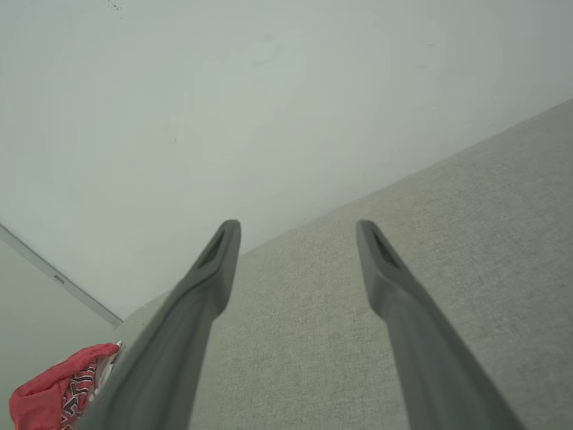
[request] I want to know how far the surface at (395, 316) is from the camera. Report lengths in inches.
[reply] 3.0in
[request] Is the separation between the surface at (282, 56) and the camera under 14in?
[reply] no
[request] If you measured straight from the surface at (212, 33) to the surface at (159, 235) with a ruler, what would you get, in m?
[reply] 0.518m
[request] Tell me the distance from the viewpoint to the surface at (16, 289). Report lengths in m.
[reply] 0.856m
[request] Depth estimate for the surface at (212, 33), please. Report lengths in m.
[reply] 0.514m
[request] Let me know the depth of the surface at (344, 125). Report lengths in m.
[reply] 0.558m
